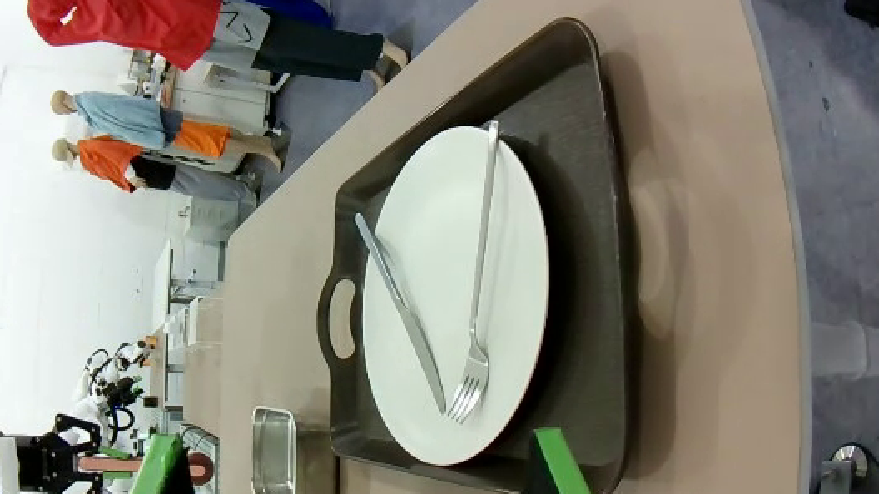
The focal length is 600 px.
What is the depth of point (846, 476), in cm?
78.3
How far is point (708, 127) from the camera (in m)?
0.278
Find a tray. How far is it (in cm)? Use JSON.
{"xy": [545, 92], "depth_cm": 40.1}
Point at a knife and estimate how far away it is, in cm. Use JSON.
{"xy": [412, 325], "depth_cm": 50.8}
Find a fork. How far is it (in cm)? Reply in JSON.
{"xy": [475, 376], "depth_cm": 42.4}
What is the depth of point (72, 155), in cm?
425.8
